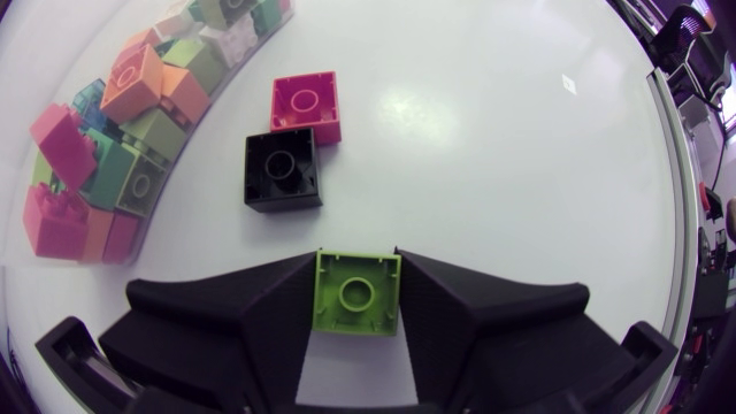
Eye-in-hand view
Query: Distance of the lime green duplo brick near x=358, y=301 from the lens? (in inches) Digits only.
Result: 3.7
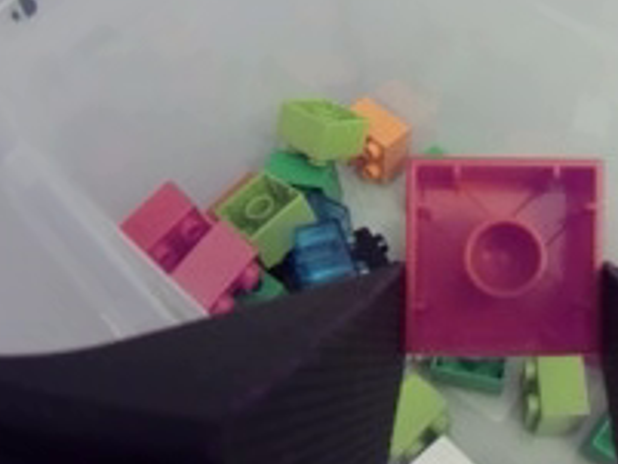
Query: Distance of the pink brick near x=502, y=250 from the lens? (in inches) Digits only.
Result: 4.2
